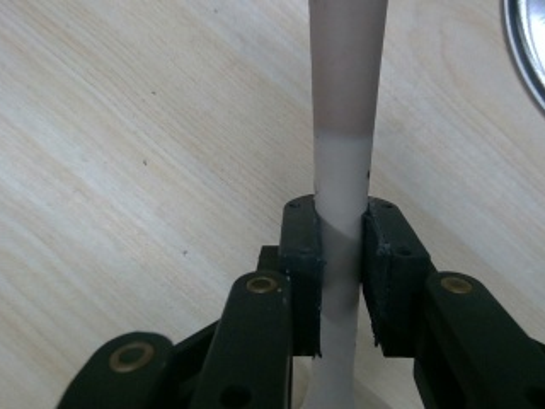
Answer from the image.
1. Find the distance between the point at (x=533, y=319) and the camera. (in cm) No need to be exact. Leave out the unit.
15
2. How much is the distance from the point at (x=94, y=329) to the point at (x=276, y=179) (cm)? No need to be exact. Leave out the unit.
10
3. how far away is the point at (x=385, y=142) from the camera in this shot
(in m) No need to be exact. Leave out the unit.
0.15
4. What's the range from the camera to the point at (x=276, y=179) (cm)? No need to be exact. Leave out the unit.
16
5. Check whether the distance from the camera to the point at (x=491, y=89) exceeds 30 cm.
nope
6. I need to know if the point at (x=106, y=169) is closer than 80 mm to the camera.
nope
